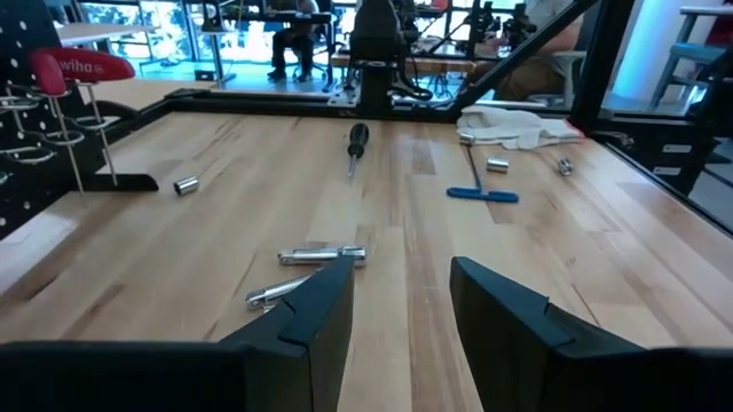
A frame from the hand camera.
Which way must you shift to be aligned with the thin metal shaft at x=57, y=107: left or right?
left

Using the camera on the wrist, should the hand be nudged up or down to point right at the thin metal shaft at x=57, y=107?
up

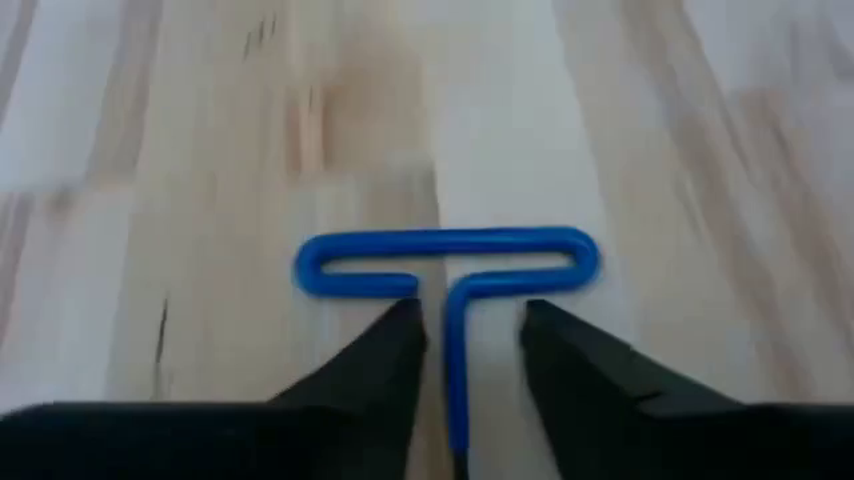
Which way must you shift to be aligned with the blue T-handle: left or right?
left

Using the camera on the wrist, should the hand be nudged up or down to point right at the blue T-handle?
up

